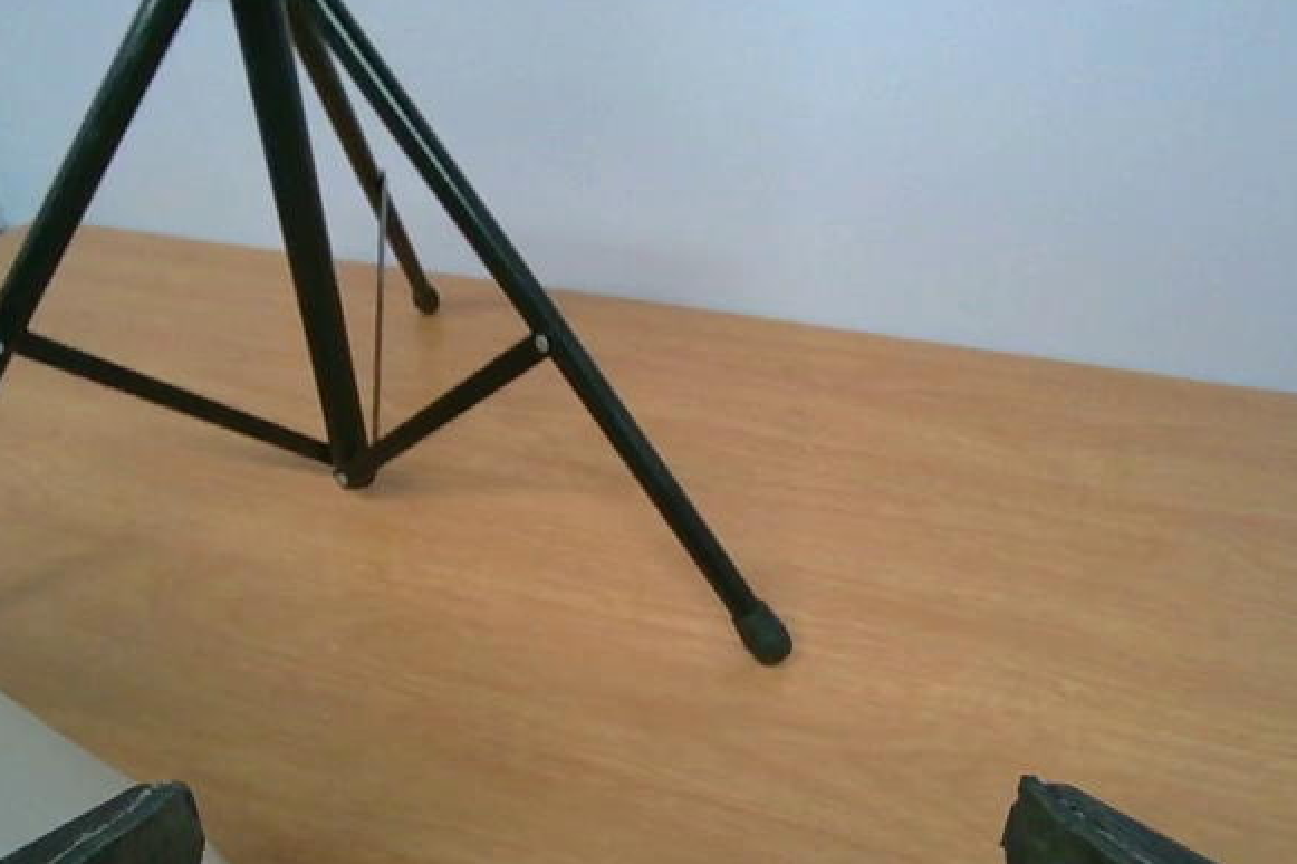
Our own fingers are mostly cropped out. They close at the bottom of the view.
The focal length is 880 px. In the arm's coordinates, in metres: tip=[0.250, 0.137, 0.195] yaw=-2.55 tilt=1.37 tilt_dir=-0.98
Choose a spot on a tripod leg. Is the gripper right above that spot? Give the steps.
Tripod leg: pixel (132, 83)
Where the gripper would land: below the image
Gap right in the image ≈ -0.162 m
Gap up in the image ≈ 0.274 m
Image right, in the arm's axes = (cos(yaw), sin(yaw)) = (cos(-2.55), sin(-2.55)) = (-0.830, -0.558)
Image up, in the arm's axes = (-sin(yaw), cos(yaw)) = (0.558, -0.830)
Move = gap right × image right + gap up × image up = -0.162 × (-0.830, -0.558) + 0.274 × (0.558, -0.830) = (0.287, -0.137) m
Target = tip + move = (0.250, 0.137) + (0.287, -0.137) = (0.537, 0.000) m
Length of the move = √(0.287² + (-0.137)²) = 0.318 m
Lined up (within 0.02 m)? 0.318 ≥ 0.02, so no
